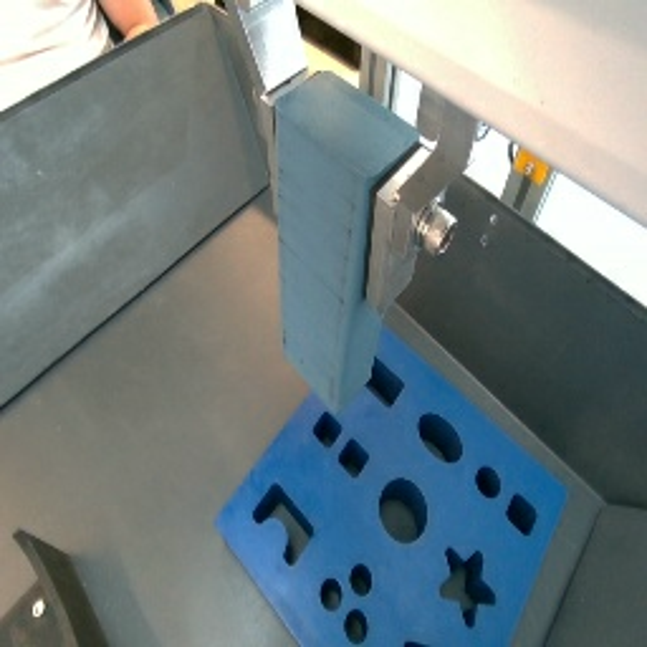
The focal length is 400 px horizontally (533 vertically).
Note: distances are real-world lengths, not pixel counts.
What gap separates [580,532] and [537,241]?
220 mm

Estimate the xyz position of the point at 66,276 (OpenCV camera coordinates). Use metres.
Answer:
(-0.305, -0.043, 0.479)

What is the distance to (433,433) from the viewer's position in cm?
41.1

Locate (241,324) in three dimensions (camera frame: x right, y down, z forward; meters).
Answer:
(-0.094, 0.001, 0.498)

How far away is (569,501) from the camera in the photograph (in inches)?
15.66

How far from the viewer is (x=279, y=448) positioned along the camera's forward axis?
37.5 cm

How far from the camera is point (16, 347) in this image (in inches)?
17.99

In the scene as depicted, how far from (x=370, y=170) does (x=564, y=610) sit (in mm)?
387

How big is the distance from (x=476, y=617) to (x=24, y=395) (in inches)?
19.93

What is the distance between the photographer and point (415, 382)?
0.404 metres

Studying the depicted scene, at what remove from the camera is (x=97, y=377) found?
0.468 m

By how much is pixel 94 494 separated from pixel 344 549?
0.873 ft

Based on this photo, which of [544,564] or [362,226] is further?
[544,564]

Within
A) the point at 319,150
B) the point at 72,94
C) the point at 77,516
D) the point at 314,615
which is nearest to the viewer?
the point at 319,150

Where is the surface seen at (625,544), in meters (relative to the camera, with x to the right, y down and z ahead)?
(0.279, 0.150, 0.353)

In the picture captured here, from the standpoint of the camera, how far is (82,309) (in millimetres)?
488

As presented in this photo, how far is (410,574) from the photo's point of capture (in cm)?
32.5

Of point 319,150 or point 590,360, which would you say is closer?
point 319,150

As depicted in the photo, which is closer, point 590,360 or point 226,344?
point 590,360

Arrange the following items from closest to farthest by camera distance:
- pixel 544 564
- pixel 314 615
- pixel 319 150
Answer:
pixel 319 150
pixel 314 615
pixel 544 564

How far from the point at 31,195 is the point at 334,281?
1.575 ft

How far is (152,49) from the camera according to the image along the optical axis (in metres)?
0.521

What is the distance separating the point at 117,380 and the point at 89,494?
10.1 centimetres
